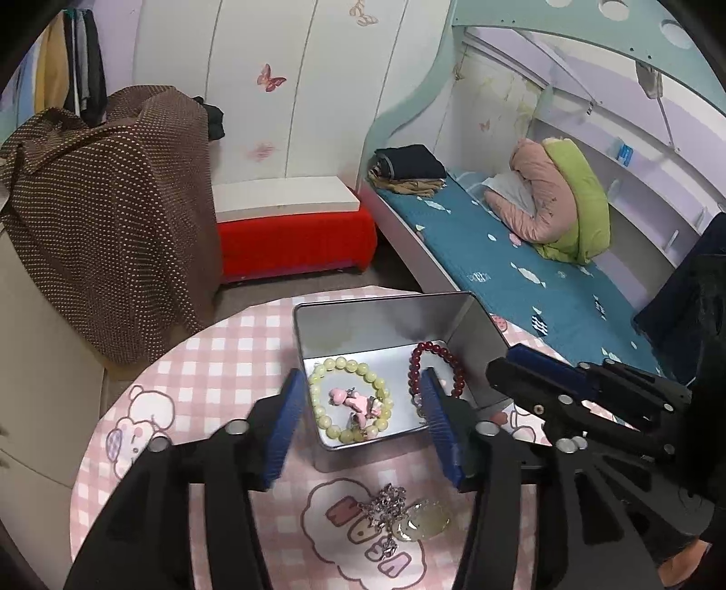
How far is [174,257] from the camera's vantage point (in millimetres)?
508

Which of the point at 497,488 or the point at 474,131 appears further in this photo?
the point at 474,131

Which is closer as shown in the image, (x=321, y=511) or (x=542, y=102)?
(x=321, y=511)

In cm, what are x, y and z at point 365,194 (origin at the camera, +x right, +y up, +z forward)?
(0.3, 55.3, 135.5)

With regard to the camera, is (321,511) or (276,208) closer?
(321,511)

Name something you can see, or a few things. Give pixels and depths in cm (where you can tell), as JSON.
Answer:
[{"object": "dark red bead bracelet", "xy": [431, 363]}, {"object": "round table", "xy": [218, 363], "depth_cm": 20.7}, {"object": "pale jade pendant", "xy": [421, 521], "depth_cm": 14.3}, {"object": "open metal tin", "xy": [363, 317], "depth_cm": 20.3}, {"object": "pale yellow-green bead bracelet", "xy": [349, 397]}]

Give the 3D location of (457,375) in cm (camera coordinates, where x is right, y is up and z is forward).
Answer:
(8.3, -6.5, 23.9)

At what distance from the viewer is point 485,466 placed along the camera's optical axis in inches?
2.49

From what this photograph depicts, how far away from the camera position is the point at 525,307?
81.9cm

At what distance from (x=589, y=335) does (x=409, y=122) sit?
129.7 centimetres

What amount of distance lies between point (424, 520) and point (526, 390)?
4.48 inches

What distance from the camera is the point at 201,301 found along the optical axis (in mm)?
708

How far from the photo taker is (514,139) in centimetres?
148.3

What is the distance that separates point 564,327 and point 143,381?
3.527 feet

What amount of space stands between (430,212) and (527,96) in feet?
4.108

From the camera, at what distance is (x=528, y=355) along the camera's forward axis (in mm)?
141

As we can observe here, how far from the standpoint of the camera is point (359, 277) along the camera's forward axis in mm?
1421

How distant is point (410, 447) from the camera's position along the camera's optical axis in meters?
0.167
